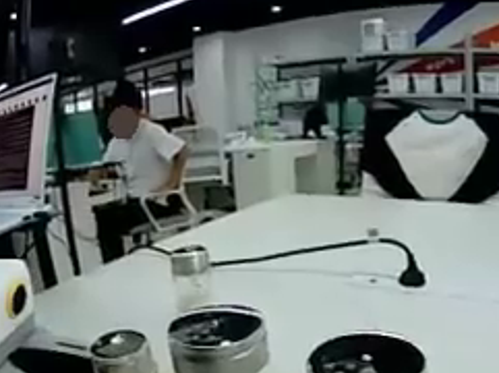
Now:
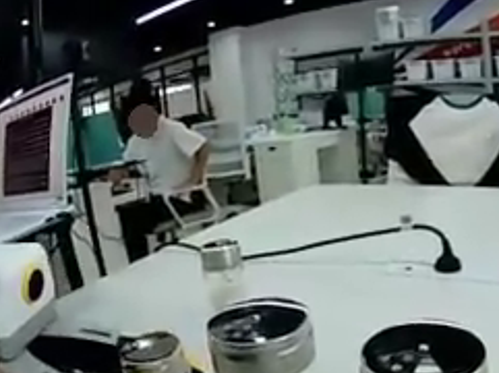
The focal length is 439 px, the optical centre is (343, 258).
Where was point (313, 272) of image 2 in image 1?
[279, 281]
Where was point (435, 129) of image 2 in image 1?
[411, 143]
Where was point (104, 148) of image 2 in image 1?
[84, 148]
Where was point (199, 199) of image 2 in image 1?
[176, 203]
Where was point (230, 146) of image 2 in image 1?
[209, 151]
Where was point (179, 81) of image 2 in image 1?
[162, 84]
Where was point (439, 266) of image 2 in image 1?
[404, 279]
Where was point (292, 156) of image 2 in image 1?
[270, 164]
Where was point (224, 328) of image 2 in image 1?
[185, 331]
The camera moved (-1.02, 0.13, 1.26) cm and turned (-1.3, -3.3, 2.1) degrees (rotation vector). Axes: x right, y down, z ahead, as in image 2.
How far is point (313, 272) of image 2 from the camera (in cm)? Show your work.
Same point in image 1: (279, 281)
Lens distortion: small
Without the rotation = (279, 281) rotated by (1.3, 3.3, -2.1) degrees = (305, 273)
Shift in x = 305 − 313 = -8 px, too small to triangulate
Depth by eye ≈ 60.9 cm
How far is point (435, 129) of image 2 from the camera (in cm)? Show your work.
Same point in image 1: (411, 143)
Lens distortion: too large to triangulate
Depth by eye ≈ 128.8 cm
